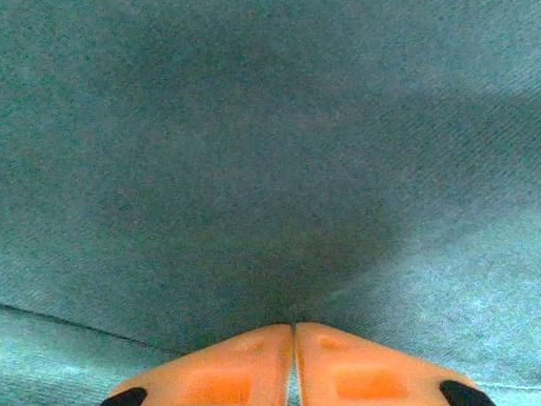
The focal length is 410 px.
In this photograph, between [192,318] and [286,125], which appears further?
[192,318]

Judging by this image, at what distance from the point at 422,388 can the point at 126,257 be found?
0.059 m

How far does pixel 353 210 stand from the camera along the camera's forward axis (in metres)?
0.079

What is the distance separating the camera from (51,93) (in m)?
0.067

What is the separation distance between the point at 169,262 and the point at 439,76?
2.42 inches

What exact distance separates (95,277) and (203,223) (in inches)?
1.05

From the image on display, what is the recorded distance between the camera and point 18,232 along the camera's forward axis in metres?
0.079

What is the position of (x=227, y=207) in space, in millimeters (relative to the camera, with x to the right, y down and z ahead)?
(-8, 1, 77)

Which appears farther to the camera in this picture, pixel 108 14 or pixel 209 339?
pixel 209 339

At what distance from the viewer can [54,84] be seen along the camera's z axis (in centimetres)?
6.6

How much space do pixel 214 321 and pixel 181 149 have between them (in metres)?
0.041

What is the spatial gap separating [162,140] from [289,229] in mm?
29

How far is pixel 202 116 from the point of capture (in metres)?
0.069

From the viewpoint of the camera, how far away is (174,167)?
73mm

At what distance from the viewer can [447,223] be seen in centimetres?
8.2

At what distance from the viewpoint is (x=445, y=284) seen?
8.7 centimetres

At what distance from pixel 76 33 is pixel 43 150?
0.070 ft

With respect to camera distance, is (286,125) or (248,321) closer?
(286,125)

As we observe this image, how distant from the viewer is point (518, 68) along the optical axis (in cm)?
6.6

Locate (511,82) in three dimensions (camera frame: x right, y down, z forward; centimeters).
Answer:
(4.1, -2.1, 6.7)

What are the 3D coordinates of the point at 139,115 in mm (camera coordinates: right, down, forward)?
(-22, -15, 69)
